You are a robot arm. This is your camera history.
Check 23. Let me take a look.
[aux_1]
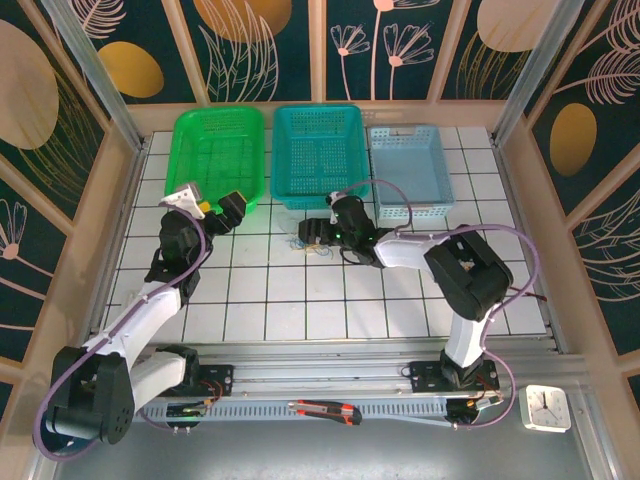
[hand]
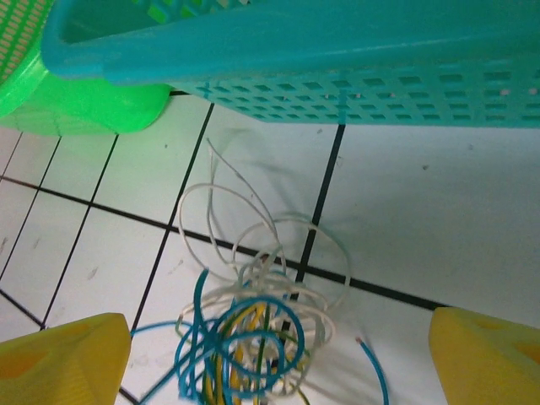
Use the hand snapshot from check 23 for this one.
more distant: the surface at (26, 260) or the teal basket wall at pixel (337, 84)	surface at (26, 260)
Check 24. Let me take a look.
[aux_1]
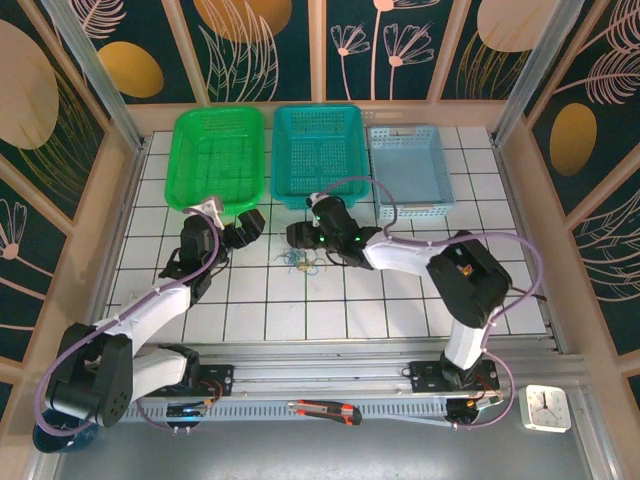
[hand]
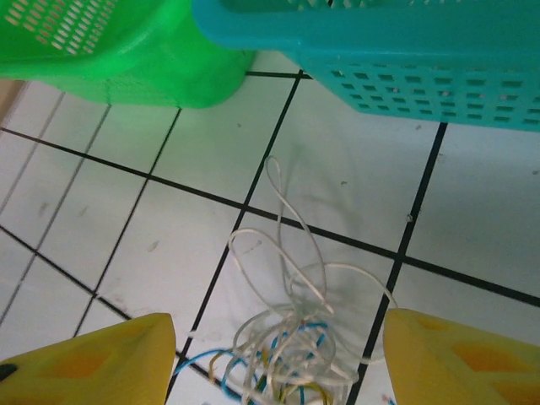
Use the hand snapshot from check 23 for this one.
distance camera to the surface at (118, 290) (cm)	22.4
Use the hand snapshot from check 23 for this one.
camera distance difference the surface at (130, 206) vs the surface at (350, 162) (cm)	7.9
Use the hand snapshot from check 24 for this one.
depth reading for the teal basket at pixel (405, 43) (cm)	8.3
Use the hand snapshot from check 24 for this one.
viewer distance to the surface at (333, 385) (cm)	15.8
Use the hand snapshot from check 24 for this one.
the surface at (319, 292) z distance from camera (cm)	17.6
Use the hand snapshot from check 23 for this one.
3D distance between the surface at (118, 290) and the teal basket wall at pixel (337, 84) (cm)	19.5
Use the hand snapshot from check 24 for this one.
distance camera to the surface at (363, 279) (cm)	17.1
